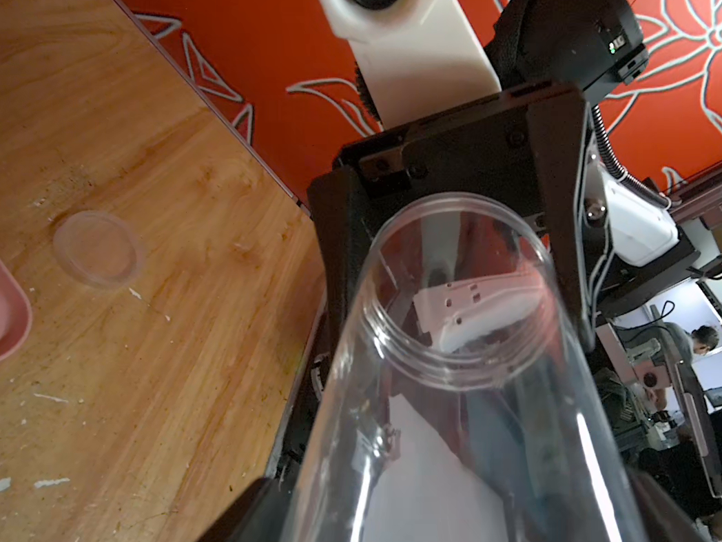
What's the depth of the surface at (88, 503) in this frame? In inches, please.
14.0 in.

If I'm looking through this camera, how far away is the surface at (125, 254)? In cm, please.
45.9 cm.

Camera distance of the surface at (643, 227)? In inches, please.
15.4 in.

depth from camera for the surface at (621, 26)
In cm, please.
22.2 cm.

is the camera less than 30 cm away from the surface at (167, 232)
No.

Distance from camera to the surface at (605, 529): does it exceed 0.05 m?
Yes.

